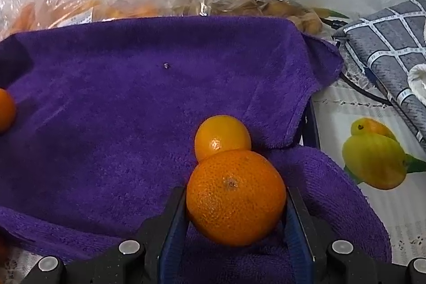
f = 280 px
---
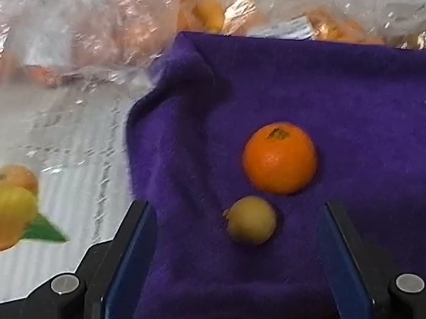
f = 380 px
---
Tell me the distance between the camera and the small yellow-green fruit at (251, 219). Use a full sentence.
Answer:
The image puts the small yellow-green fruit at (251, 219) at a depth of 0.189 m.
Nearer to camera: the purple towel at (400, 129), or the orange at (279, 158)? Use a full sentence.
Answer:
Between the orange at (279, 158) and the purple towel at (400, 129), the nearer to the camera turns out to be the orange.
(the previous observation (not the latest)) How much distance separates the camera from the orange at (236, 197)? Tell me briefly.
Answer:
The camera depth at the orange at (236, 197) is 0.098 m.
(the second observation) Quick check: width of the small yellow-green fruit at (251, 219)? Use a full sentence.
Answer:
Side to side, the width of the small yellow-green fruit at (251, 219) is about 0.026 m.
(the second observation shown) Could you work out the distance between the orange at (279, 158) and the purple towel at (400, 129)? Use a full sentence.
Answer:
In the real scene, the orange at (279, 158) and the purple towel at (400, 129) are separated by 0.127 m, point to point.
